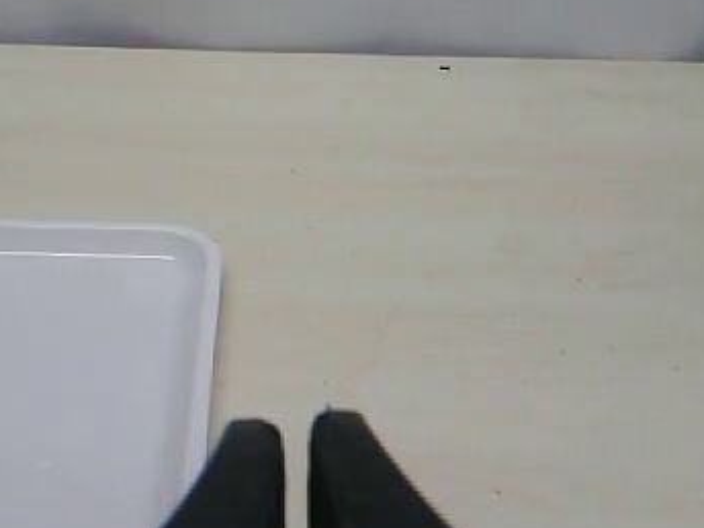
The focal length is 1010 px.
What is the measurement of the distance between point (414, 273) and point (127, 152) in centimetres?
19.6

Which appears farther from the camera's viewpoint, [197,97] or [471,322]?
[197,97]

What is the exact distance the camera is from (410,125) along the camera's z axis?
63.2cm

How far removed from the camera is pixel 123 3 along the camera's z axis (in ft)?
2.330

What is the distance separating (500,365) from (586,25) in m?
0.362

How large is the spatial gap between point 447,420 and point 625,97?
0.353 m

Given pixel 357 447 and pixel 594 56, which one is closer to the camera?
pixel 357 447

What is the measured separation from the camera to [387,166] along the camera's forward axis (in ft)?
1.919

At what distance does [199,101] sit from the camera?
0.647m

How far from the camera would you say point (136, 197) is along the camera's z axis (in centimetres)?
54.0

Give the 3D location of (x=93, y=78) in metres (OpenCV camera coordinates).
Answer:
(-0.174, -0.125, 0.665)

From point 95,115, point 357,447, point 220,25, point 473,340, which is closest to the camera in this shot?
point 357,447

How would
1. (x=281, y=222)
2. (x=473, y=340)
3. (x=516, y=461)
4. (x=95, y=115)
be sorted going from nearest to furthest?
(x=516, y=461), (x=473, y=340), (x=281, y=222), (x=95, y=115)

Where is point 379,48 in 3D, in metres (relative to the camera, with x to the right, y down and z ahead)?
(0.019, -0.155, 0.730)

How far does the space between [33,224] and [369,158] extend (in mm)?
200

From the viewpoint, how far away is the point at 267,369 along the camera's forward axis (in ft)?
1.403

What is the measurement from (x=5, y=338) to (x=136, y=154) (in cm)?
17.9

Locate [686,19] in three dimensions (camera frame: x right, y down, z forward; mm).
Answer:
(227, -167, 719)

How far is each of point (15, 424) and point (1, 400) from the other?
0.67 inches

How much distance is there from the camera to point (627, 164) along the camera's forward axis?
1.981 feet

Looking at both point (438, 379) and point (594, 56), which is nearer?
point (438, 379)

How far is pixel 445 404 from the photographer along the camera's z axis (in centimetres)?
41.8

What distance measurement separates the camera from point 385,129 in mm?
625
